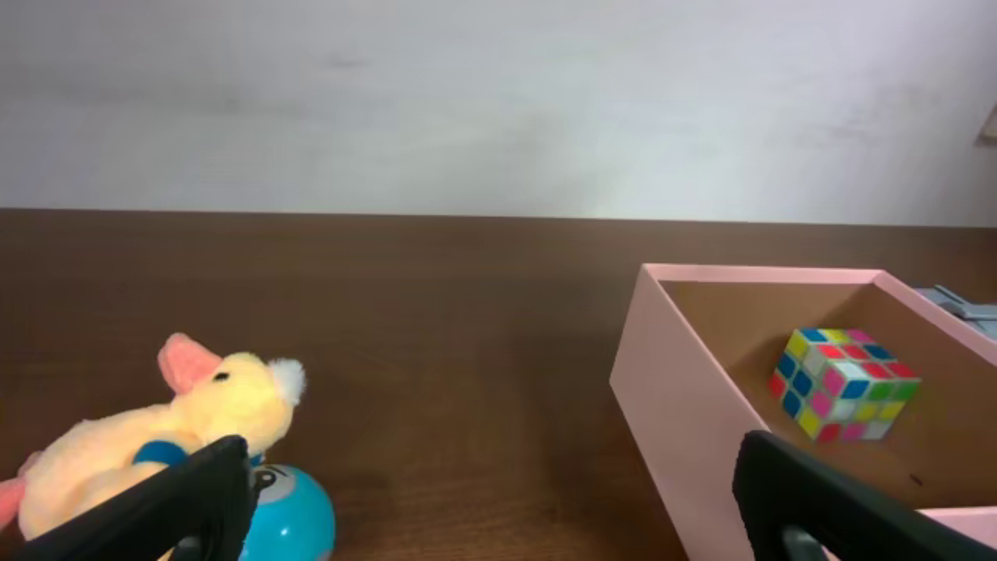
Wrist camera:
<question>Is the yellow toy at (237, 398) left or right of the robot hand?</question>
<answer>left</answer>
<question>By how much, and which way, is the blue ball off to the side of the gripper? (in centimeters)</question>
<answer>8.6 cm to the left</answer>
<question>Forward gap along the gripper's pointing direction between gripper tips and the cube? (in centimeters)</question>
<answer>roughly 19.5 cm</answer>
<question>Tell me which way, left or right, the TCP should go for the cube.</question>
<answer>right</answer>
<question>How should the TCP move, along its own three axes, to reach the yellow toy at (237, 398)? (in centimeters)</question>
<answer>12.3 cm to the left / 8.1 cm down / 11.8 cm forward</answer>
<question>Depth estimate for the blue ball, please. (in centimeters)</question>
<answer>roughly 20.9 cm</answer>
